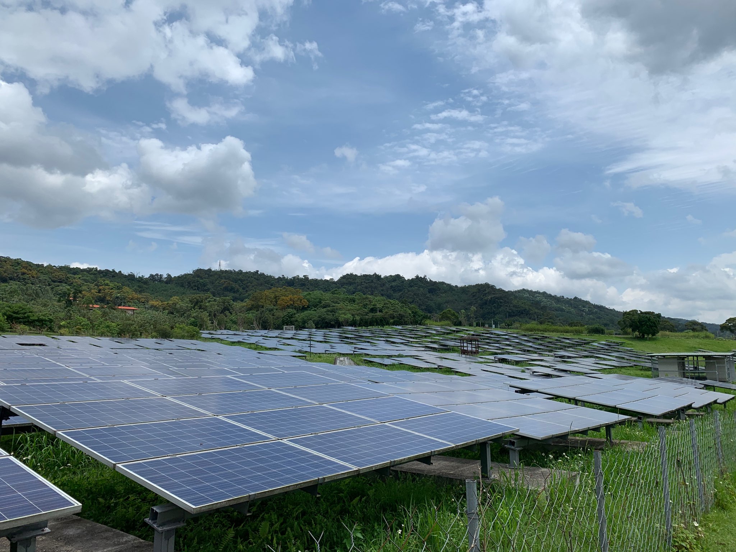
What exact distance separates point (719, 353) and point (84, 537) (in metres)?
44.0

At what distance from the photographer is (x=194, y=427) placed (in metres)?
6.94

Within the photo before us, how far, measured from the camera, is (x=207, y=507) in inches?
171

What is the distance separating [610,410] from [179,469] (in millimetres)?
19442

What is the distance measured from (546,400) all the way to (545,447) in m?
2.82

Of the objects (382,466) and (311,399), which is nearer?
(382,466)

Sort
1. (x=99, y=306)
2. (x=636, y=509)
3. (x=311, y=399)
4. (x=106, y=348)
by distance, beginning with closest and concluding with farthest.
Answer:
(x=636, y=509) < (x=311, y=399) < (x=106, y=348) < (x=99, y=306)

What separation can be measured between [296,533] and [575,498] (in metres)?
4.13

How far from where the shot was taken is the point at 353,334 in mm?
68375

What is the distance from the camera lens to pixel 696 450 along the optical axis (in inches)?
298

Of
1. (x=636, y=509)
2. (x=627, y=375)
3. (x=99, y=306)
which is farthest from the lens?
(x=99, y=306)

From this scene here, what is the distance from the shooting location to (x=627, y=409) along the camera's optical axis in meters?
14.4

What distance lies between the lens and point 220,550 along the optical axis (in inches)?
233

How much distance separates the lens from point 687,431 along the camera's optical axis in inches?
319

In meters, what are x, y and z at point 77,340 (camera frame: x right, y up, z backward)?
(-17.50, -3.90, -28.42)

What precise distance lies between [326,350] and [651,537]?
3342 cm

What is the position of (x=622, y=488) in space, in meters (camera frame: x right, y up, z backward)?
(3.50, -2.93, -6.50)

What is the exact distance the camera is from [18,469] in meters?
4.60

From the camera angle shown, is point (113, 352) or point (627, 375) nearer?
point (113, 352)

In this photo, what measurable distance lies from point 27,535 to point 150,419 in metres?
3.48

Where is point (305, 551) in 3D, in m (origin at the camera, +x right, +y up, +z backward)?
(-0.74, -3.26, -5.60)

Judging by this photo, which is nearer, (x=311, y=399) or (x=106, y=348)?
(x=311, y=399)

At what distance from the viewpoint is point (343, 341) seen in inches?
2041
